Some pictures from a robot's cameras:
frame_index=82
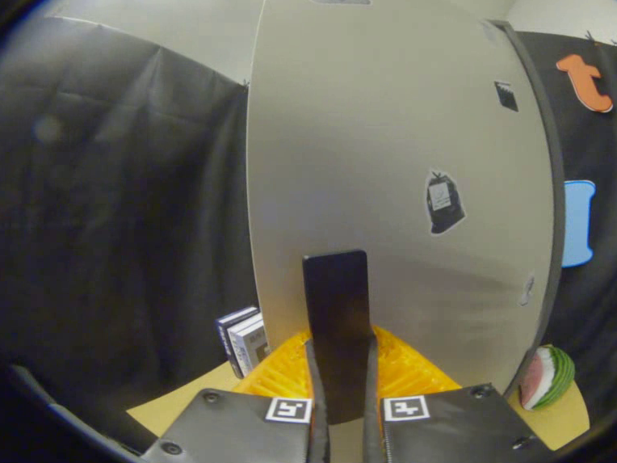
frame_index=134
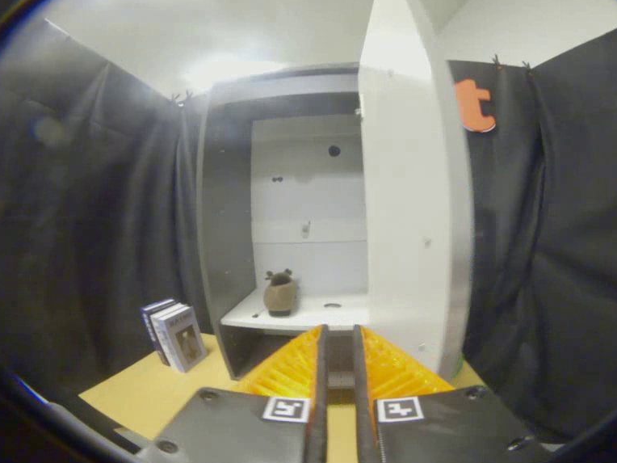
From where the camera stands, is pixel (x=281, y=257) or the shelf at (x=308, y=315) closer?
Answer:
the shelf at (x=308, y=315)
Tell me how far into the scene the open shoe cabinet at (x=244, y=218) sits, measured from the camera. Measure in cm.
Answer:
~76.7 centimetres
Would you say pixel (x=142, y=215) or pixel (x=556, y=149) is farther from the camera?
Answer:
pixel (x=142, y=215)
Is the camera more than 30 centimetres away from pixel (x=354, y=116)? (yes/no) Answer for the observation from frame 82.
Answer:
no
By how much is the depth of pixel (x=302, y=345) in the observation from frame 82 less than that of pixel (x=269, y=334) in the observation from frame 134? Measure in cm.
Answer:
71.8 centimetres
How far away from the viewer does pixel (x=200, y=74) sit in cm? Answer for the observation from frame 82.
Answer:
~80.1 centimetres
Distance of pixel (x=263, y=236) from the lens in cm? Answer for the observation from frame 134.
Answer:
~82.1 centimetres
